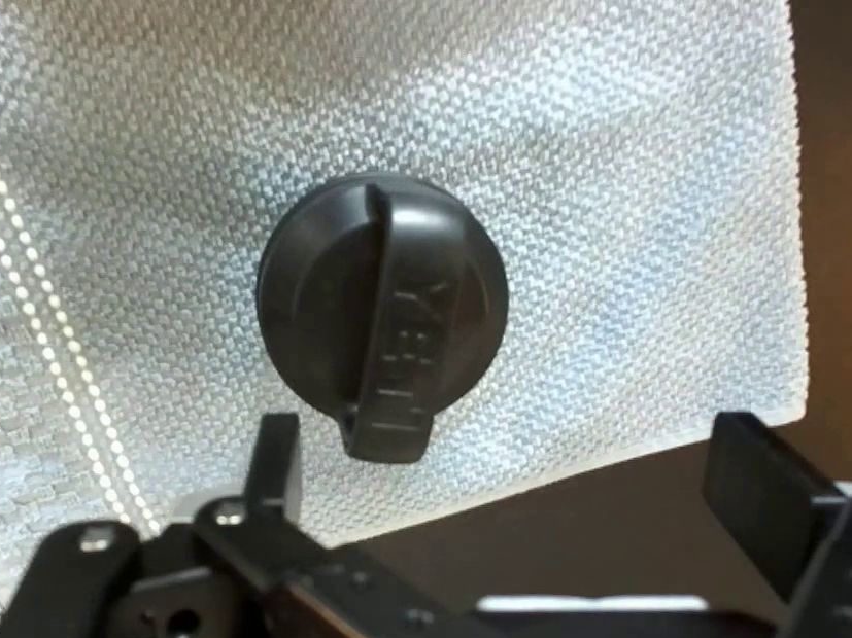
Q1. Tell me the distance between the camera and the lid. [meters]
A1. 0.205 metres

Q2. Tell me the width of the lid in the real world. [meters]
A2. 0.074 metres

